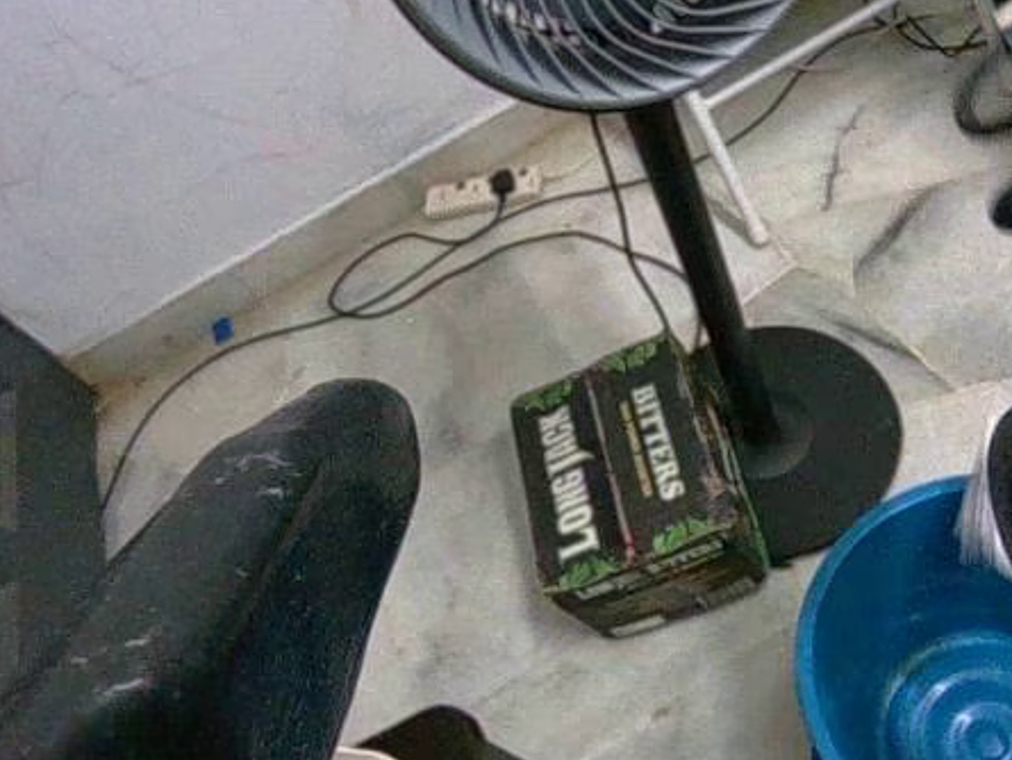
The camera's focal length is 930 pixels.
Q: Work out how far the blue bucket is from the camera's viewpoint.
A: Around 78.7 centimetres
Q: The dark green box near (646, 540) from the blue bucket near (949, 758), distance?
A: Around 31.7 centimetres
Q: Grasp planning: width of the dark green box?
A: Around 20.3 centimetres
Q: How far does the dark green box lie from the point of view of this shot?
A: Around 82.4 centimetres
